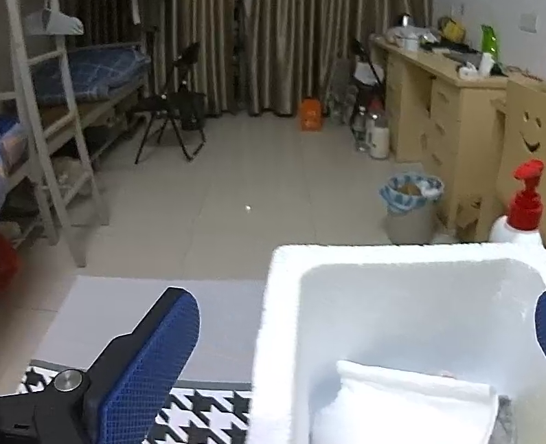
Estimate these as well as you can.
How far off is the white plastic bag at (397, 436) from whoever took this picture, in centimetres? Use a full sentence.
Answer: The estimated depth of the white plastic bag at (397, 436) from the camera is 22.0 cm.
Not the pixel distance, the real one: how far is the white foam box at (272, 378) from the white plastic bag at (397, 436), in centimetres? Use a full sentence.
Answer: In the real scene, the white foam box at (272, 378) and the white plastic bag at (397, 436) are separated by 10.5 cm, point to point.
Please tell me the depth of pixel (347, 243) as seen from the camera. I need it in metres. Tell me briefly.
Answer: Pixel (347, 243) lies at roughly 1.913 m from the camera.
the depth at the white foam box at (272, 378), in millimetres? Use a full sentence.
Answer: Along the camera's viewing axis, the white foam box at (272, 378) is 172 mm out.
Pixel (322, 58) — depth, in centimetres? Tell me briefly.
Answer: The distance between the lens and pixel (322, 58) is 347.7 cm.
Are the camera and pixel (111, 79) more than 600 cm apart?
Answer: Nope.
